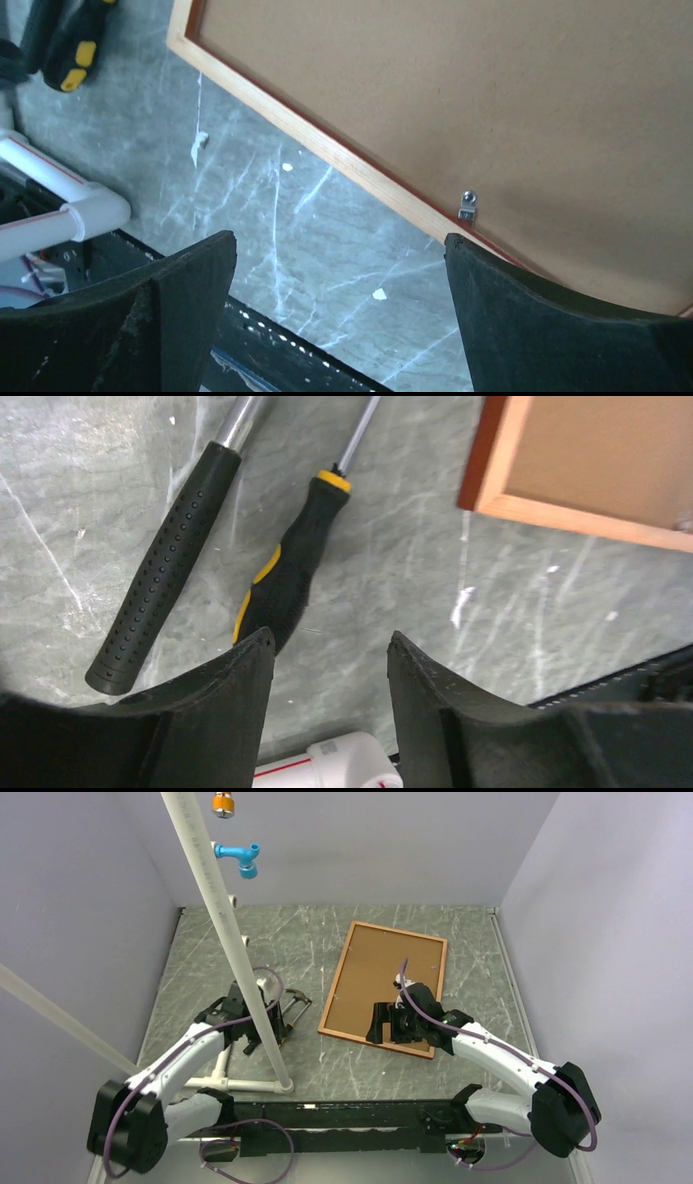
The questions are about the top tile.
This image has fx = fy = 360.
What is the remaining forward travel for the fingers to reach the small metal clip located at (466, 204)? Roughly is fine.
3 cm
is the small metal clip located at (466, 204) on the gripper's right side
Yes or no?
yes
